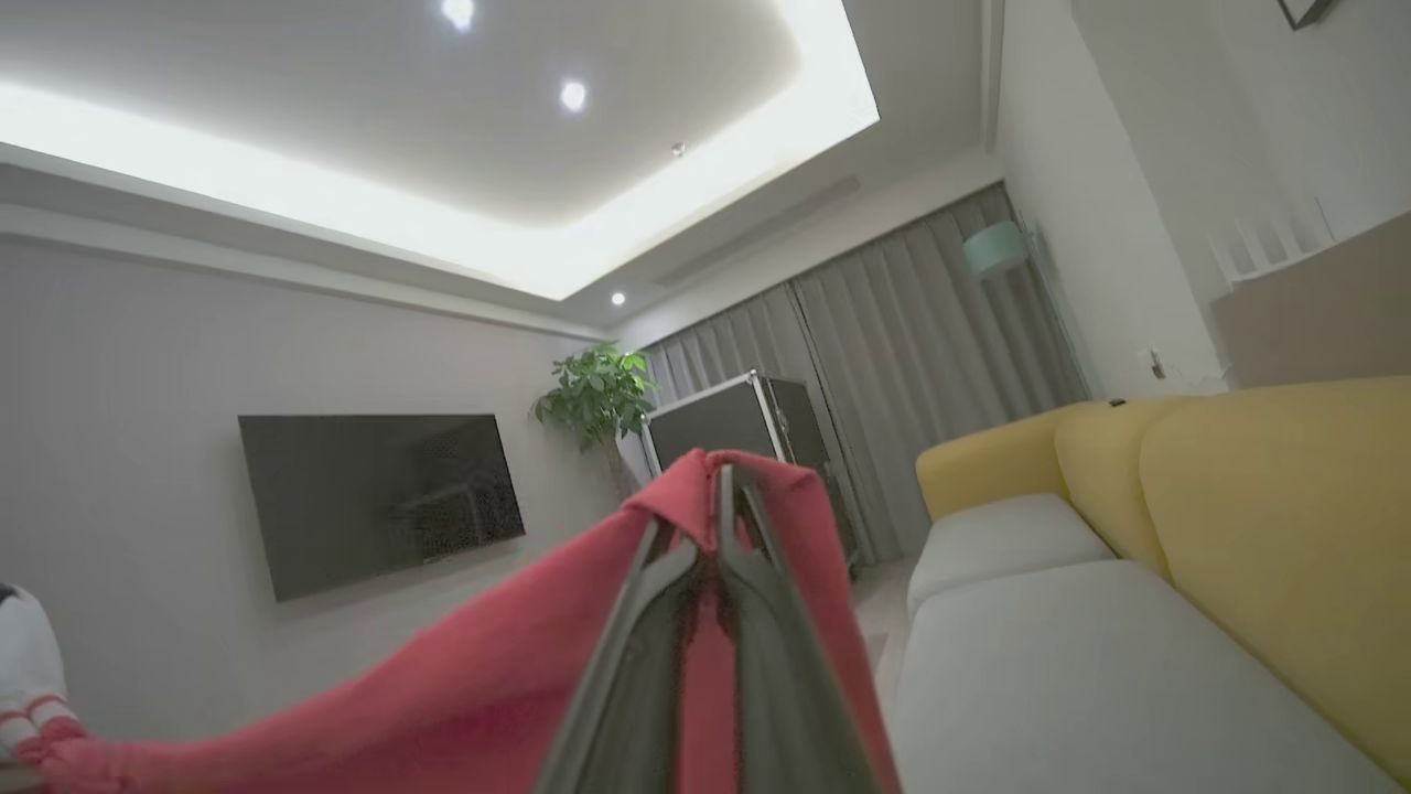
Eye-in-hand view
1. How wide is the wall television from the gripper's point of view?
A. 2.85 metres
B. 0.70 metres
C. 1.41 metres
B. 0.70 metres
2. Along whichever side is longest, how long is the wall television?
A. 1.18 metres
B. 0.61 metres
A. 1.18 metres
3. Please report the distance between the lens and the wall television.
A. 1.52 metres
B. 0.99 metres
C. 2.34 metres
C. 2.34 metres
4. Let me know the depth of the grey seat.
A. 0.77 metres
B. 1.09 metres
C. 0.55 metres
A. 0.77 metres
